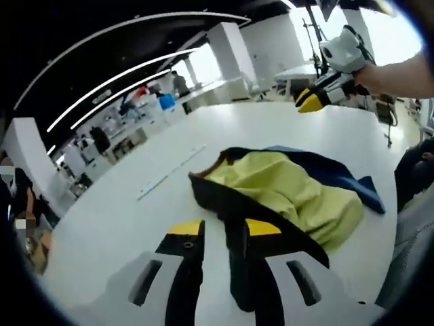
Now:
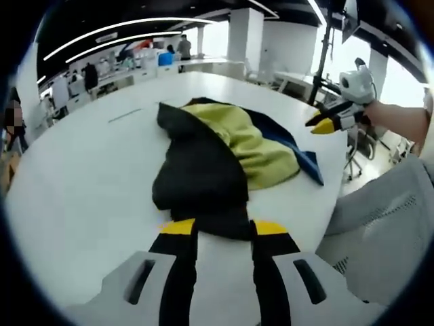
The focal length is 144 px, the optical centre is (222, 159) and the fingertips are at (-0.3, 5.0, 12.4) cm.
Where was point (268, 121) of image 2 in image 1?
[318, 160]
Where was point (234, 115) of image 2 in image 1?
[286, 172]
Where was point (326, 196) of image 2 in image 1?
[388, 223]
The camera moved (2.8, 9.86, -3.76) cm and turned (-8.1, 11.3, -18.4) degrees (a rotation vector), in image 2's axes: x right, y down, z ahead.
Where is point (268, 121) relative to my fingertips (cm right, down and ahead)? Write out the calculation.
In image 1: (318, 160)
Lens distortion: too large to triangulate
Depth by eye ≈ 30.2 cm
Right of the camera ≈ 10.1 cm
Down from the camera ≈ -8.4 cm
Offset = (right, down, depth) − fingertips = (10.1, -8.4, 30.2) − (-0.3, 5.0, 12.4) = (10.4, -13.4, 17.8) cm
Between the fingers? no
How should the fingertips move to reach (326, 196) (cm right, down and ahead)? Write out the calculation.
In image 1: (388, 223)
Lens distortion: too large to triangulate
Depth by eye ≈ 18.8 cm
Right of the camera ≈ 17.2 cm
Down from the camera ≈ 6.2 cm
Offset = (right, down, depth) − fingertips = (17.2, 6.2, 18.8) − (-0.3, 5.0, 12.4) = (17.5, 1.2, 6.4) cm
Between the fingers? no
